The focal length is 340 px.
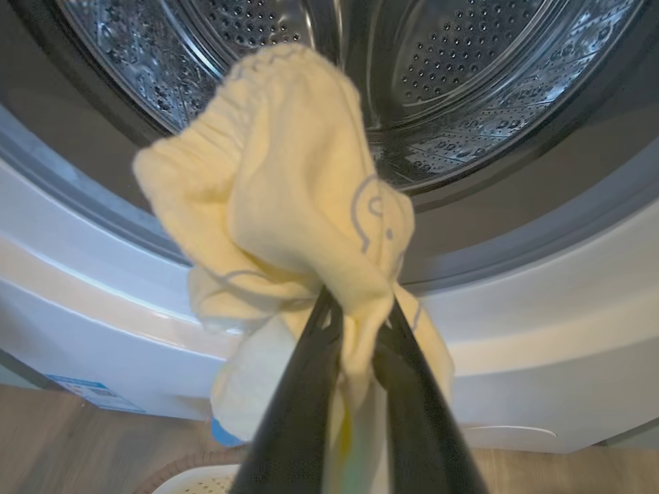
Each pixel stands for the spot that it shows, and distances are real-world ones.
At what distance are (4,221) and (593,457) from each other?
64.0 cm

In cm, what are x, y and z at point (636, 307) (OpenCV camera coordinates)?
(17.0, 3.4, 17.0)

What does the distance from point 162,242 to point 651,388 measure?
346 mm

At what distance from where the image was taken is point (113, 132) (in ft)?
0.630

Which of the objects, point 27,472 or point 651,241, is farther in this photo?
point 27,472

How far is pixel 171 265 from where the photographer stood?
0.213m

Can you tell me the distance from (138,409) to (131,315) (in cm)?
24.6

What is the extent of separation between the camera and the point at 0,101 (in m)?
0.143

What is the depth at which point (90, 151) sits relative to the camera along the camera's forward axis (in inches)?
6.93

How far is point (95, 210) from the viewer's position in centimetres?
18.6

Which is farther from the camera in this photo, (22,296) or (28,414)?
(28,414)

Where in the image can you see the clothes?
(290, 192)

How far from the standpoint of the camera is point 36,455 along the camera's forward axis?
0.444 meters

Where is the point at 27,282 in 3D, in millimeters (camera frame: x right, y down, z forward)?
(-188, 22, 219)

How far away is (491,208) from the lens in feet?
0.571

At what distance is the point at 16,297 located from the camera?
230mm

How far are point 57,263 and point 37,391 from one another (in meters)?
0.425

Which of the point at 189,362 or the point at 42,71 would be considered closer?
the point at 42,71
